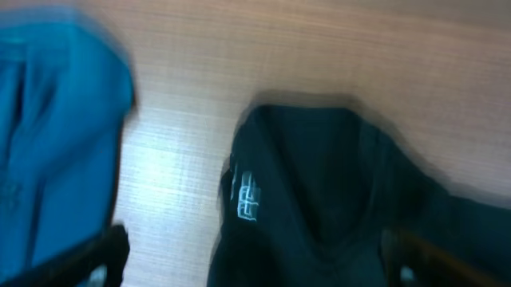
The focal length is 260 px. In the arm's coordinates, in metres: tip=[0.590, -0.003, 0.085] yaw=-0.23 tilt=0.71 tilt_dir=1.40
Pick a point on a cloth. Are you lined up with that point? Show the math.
Cloth: pixel (323, 184)
Where the gripper would land if lowered vertically: (260, 223)
Error right in the image ≈ 0.045 m
Error up in the image ≈ 0.027 m
Image right, in the arm's axes = (cos(yaw), sin(yaw)) = (cos(-0.23), sin(-0.23)) = (0.974, -0.228)
Image up, in the arm's axes = (-sin(yaw), cos(yaw)) = (0.228, 0.974)
Move = error right × image right + error up × image up = 0.045 × (0.974, -0.228) + 0.027 × (0.228, 0.974) = (0.050, 0.016) m
Goal = tip + move = (0.590, -0.003) + (0.050, 0.016) = (0.640, 0.013) m
Length of the move = √(0.050² + 0.016²) = 0.052 m
Lined up (within 0.02 m)? 0.052 ≥ 0.02, so no
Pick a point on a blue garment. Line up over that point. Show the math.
Blue garment: pixel (66, 84)
Where the gripper would land if lowered vertically: (260, 223)
Error right in the image ≈ -0.155 m
Error up in the image ≈ 0.103 m
Image right, in the arm's axes = (cos(yaw), sin(yaw)) = (cos(-0.23), sin(-0.23)) = (0.974, -0.228)
Image up, in the arm's axes = (-sin(yaw), cos(yaw)) = (0.228, 0.974)
Move = error right × image right + error up × image up = -0.155 × (0.974, -0.228) + 0.103 × (0.228, 0.974) = (-0.127, 0.136) m
Goal = tip + move = (0.590, -0.003) + (-0.127, 0.136) = (0.463, 0.133) m
Length of the move = √((-0.127)² + 0.136²) = 0.186 m
Lined up before moving (within 0.02 m)? 0.186 ≥ 0.02, so no
